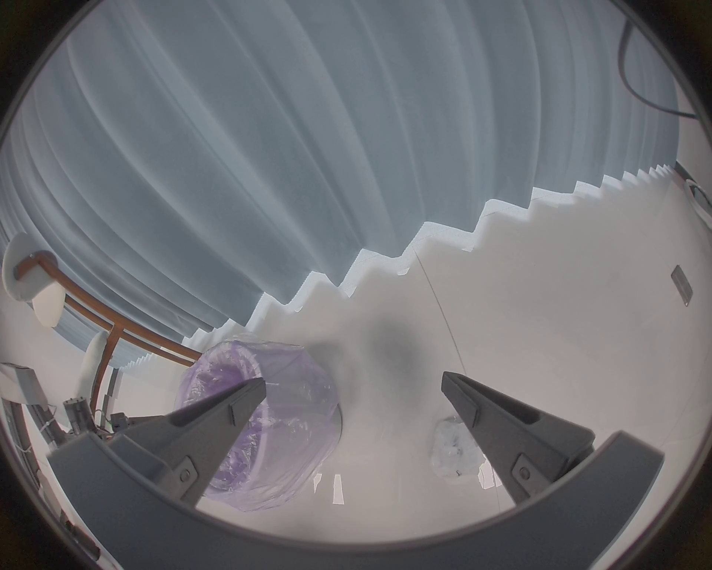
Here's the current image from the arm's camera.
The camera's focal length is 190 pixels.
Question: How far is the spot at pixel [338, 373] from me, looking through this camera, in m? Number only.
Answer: 0.422

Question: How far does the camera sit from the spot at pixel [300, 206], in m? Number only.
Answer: 0.371

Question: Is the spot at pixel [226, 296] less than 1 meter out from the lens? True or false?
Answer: true

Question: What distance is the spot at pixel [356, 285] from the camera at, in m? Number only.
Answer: 0.537

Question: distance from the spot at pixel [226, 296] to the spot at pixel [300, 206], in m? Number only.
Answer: 0.391

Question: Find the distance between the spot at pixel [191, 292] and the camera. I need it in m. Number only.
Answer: 0.445

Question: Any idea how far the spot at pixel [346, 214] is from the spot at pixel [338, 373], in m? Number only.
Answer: 0.390

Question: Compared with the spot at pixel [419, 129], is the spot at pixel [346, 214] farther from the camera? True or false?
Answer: true

